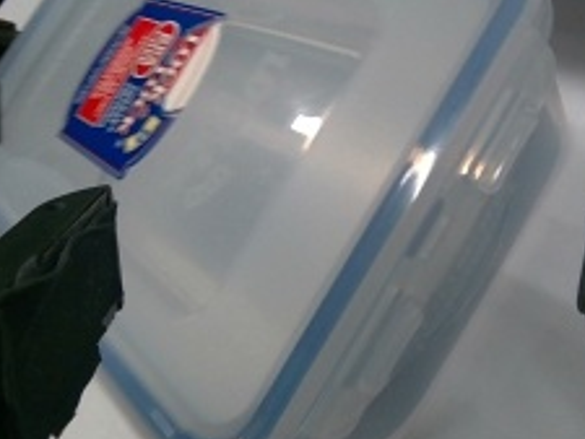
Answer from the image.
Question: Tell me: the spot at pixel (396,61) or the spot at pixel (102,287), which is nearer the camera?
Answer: The spot at pixel (102,287).

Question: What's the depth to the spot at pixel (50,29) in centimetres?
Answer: ~19.9 centimeters.

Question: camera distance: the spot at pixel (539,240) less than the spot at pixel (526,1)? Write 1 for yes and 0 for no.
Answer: 0

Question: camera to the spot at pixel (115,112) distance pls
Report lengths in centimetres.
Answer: ~15.5 centimeters.

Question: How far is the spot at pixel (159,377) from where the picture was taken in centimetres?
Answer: ~11.6 centimeters.

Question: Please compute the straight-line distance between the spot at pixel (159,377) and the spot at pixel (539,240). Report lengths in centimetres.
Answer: ~10.3 centimeters.

